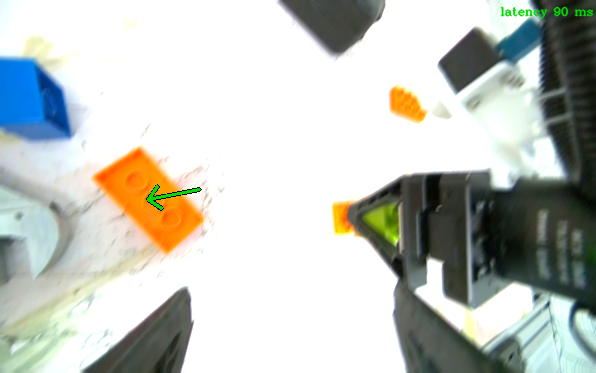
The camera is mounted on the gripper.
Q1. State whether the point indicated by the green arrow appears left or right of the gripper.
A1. left

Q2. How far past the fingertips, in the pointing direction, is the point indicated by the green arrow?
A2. 5.8 cm

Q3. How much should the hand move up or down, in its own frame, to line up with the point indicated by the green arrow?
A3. up 1.4 cm

